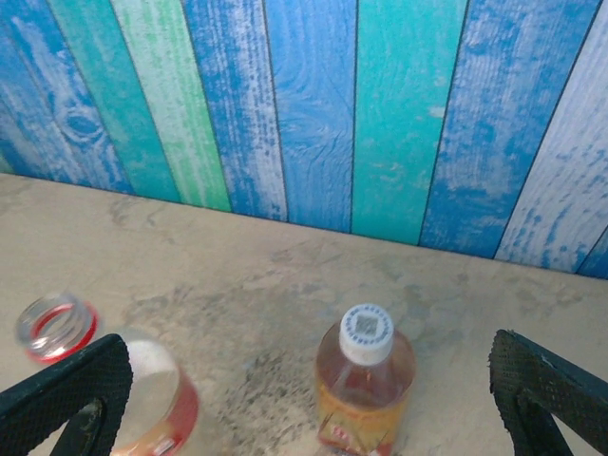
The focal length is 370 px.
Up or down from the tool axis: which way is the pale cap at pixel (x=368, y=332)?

Down.

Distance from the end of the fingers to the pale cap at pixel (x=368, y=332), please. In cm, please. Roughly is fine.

12 cm.

